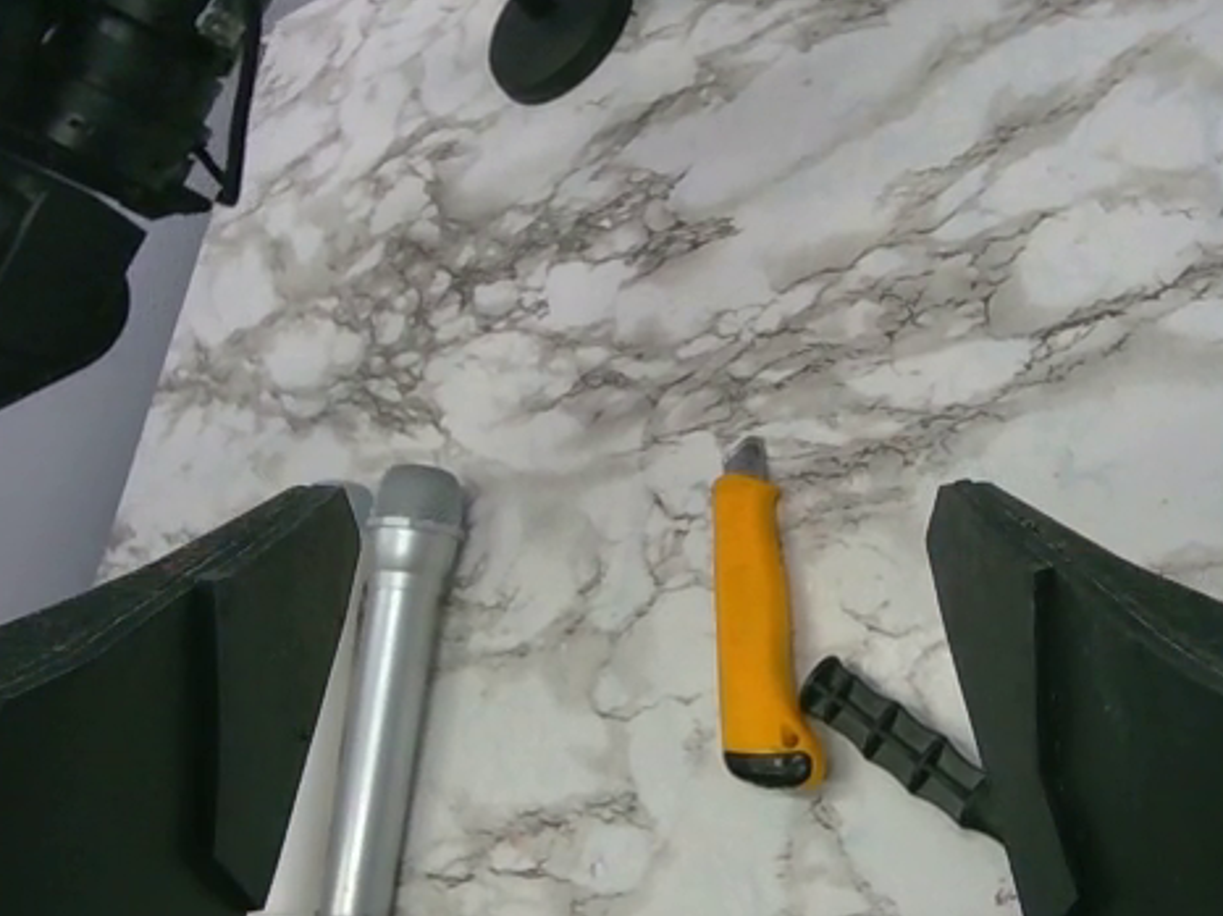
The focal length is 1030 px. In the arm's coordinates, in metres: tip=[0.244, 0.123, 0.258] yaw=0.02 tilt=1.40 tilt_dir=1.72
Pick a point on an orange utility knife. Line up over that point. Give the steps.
Orange utility knife: at (770, 749)
Where the gripper would land: (1114, 727)
Gap right in the picture ~ -0.114 m
Gap up in the picture ~ 0.001 m
Picture right, in the arm's axes = (cos(yaw), sin(yaw)) = (cos(0.02), sin(0.02)) = (1.000, 0.020)
Picture up, in the arm's axes = (-sin(yaw), cos(yaw)) = (-0.020, 1.000)
Move = gap right * picture right + gap up * picture up = -0.114 * (1.000, 0.020) + 0.001 * (-0.020, 1.000) = (-0.114, -0.001) m
Goal = tip + move = (0.244, 0.123) + (-0.114, -0.001) = (0.130, 0.122) m
Distance to move = sqrt((-0.114)**2 + (-0.001)**2) = 0.114 m
Lined up before moving (within 0.02 m)? 0.114 >= 0.02, so no
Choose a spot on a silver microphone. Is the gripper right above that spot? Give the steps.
Silver microphone: at (415, 528)
Where the gripper would land: (1114, 727)
Gap right in the picture ~ -0.299 m
Gap up in the picture ~ 0.118 m
Picture right, in the arm's axes = (cos(yaw), sin(yaw)) = (cos(0.02), sin(0.02)) = (1.000, 0.020)
Picture up, in the arm's axes = (-sin(yaw), cos(yaw)) = (-0.020, 1.000)
Move = gap right * picture right + gap up * picture up = -0.299 * (1.000, 0.020) + 0.118 * (-0.020, 1.000) = (-0.301, 0.112) m
Goal = tip + move = (0.244, 0.123) + (-0.301, 0.112) = (-0.057, 0.235) m
Distance to move = sqrt((-0.301)**2 + 0.112**2) = 0.321 m
Lined up (within 0.02 m)? 0.321 >= 0.02, so no
